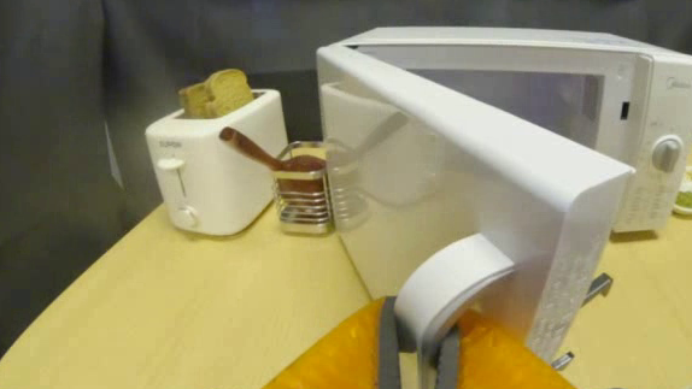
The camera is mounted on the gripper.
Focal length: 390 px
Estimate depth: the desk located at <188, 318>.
37.9 centimeters from the camera.

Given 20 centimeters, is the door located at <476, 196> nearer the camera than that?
Yes

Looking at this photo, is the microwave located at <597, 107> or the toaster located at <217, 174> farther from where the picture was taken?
It would be the toaster.

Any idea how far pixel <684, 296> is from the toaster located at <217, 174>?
Close to 58.9 centimeters.

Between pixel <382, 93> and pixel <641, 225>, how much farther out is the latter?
19.7 centimeters.

